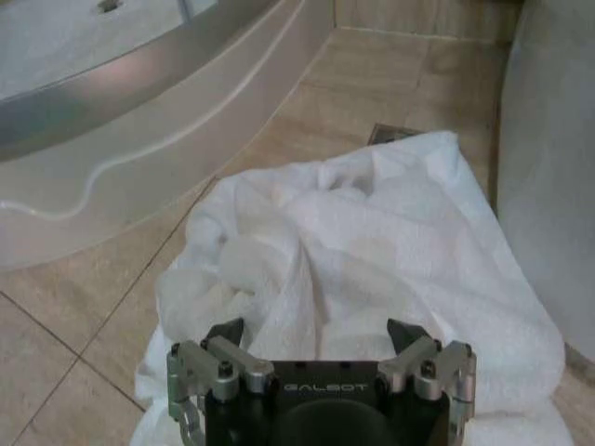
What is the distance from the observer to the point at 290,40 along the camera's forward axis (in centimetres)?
61.0

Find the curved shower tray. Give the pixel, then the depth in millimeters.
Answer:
[139, 120], 405 millimeters

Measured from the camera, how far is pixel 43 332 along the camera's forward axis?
36.1cm

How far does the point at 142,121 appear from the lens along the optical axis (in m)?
0.406

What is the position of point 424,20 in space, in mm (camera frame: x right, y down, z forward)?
(253, -313, 612)

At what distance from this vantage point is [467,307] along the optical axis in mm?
246

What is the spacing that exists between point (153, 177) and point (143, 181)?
0.047 ft

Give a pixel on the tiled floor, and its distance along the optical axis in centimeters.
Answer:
(66,344), 34.9 centimeters

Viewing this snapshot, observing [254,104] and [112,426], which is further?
[254,104]

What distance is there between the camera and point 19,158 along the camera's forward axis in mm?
356

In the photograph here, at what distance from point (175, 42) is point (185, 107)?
66 mm

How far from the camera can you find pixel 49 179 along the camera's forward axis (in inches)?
14.71

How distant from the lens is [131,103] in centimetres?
39.5

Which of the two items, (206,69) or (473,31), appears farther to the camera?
(473,31)

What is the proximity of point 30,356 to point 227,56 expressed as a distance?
15.74 inches

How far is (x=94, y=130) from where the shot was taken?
14.95 inches

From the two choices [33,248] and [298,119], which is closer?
[33,248]

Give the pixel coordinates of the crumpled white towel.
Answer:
[372, 251]

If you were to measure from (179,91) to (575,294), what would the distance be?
469 mm

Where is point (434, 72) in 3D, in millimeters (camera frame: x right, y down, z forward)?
(252, -216, 563)
